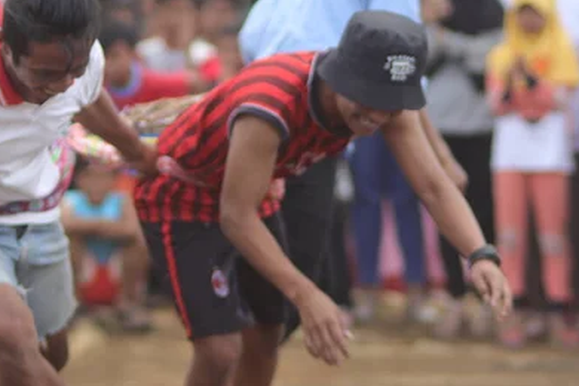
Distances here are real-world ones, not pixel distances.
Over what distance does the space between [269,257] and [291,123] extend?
1.49 ft

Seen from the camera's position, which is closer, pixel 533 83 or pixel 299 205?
pixel 299 205

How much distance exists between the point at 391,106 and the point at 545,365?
704 centimetres

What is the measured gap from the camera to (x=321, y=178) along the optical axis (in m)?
10.0

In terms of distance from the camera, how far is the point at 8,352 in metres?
7.88

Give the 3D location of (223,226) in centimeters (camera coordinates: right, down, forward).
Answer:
(-19, 9, 819)

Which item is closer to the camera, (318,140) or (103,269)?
(318,140)

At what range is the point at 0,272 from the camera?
27.0 ft

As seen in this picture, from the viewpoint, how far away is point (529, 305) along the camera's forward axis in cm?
1661

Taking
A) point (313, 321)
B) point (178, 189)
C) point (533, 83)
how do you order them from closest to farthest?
point (313, 321) < point (178, 189) < point (533, 83)

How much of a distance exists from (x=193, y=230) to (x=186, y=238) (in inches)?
1.3

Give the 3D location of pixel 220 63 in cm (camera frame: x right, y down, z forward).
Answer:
(-42, -79, 1767)

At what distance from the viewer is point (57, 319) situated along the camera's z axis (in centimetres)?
891

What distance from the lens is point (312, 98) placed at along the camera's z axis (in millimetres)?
8309

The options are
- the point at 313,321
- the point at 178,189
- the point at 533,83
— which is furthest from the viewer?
the point at 533,83

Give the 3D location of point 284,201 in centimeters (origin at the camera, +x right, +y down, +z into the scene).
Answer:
(-2, 3, 998)

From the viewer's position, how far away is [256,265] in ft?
26.5

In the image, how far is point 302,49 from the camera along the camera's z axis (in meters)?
9.97

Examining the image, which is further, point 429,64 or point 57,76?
point 429,64

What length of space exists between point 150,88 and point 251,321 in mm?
7590

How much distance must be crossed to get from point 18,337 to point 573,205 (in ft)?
29.9

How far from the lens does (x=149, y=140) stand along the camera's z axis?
9613mm

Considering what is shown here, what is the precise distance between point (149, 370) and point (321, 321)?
690 cm
